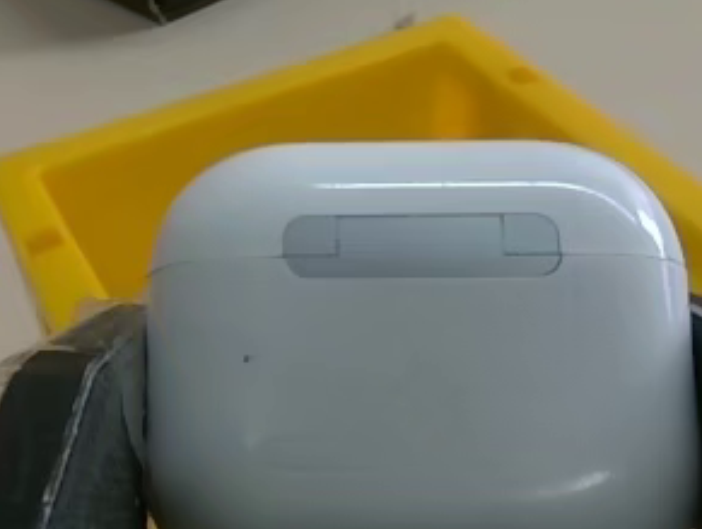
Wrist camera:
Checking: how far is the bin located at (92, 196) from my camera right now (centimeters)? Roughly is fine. Roughly 23 cm.
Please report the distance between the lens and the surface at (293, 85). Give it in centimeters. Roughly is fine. Around 23 cm.
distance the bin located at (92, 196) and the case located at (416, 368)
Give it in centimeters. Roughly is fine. approx 16 cm
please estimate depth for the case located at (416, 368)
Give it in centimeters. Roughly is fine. The depth is 8 cm.
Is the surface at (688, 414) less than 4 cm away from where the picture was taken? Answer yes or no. no
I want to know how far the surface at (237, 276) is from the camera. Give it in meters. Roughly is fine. 0.09 m from the camera.
